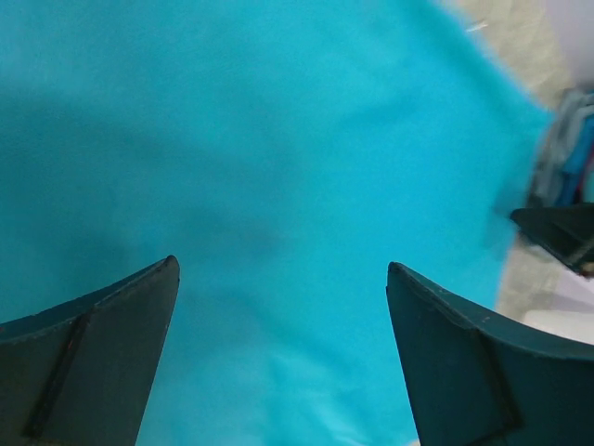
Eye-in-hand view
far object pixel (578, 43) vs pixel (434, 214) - Pixel (578, 43).
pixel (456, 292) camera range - 437 millimetres.
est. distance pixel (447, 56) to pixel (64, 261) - 338 millimetres.
